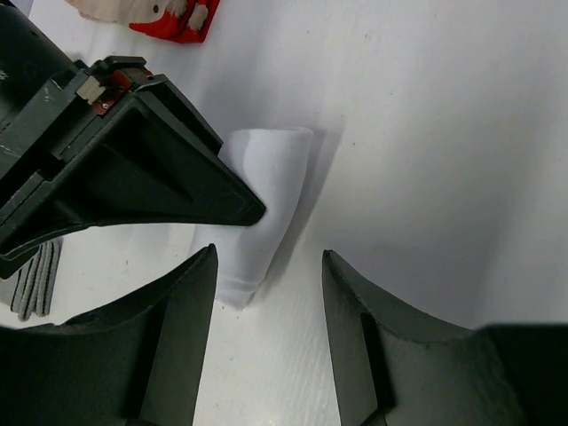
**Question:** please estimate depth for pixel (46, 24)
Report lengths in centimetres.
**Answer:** 47.0 cm.

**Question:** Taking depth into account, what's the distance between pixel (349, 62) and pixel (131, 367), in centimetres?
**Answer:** 18.7 cm.

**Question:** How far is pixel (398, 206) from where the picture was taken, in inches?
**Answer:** 6.6 in.

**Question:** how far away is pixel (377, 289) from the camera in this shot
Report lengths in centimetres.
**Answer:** 9.9 cm.

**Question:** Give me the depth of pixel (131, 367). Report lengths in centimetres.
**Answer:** 6.8 cm.

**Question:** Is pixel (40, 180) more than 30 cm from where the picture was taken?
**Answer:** No.

